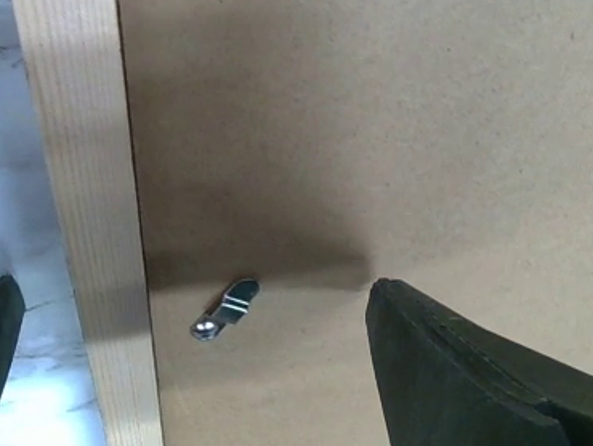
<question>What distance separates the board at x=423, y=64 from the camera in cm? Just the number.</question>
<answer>12.6</answer>
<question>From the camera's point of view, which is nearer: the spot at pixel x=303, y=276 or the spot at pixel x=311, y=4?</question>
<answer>spot at pixel x=311, y=4</answer>
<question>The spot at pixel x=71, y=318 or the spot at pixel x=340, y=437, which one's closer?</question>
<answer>spot at pixel x=71, y=318</answer>
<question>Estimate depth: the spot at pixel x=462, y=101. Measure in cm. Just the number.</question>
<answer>13.4</answer>
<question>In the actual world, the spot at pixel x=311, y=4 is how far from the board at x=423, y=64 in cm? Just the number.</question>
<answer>2.8</answer>
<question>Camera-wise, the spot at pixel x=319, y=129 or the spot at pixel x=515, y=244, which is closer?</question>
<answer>spot at pixel x=319, y=129</answer>
